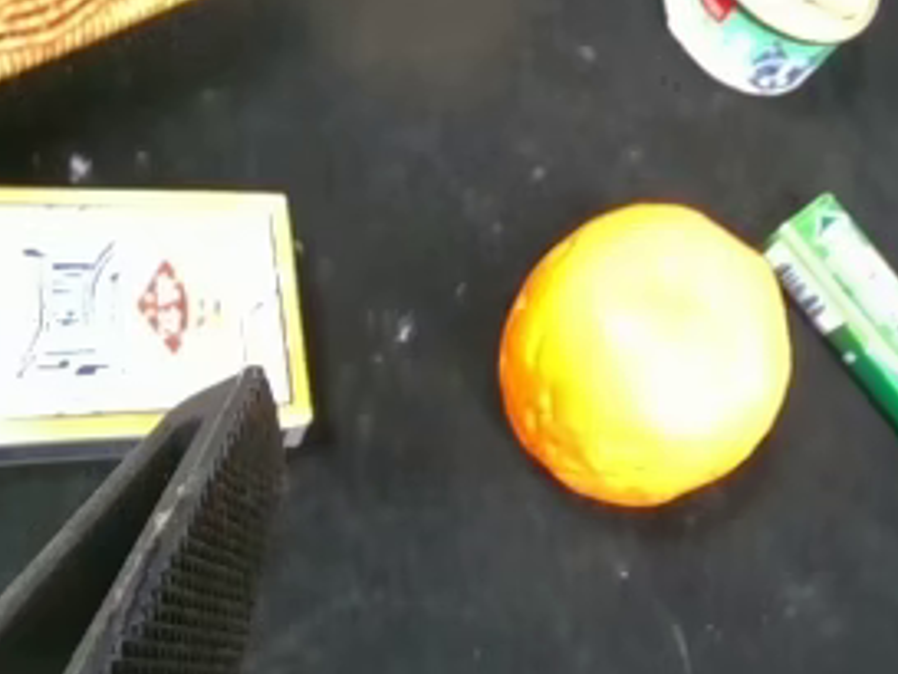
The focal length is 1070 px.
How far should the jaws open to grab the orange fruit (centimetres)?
Approx. 7.2 centimeters
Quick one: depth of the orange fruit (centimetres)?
Approx. 23.5 centimeters
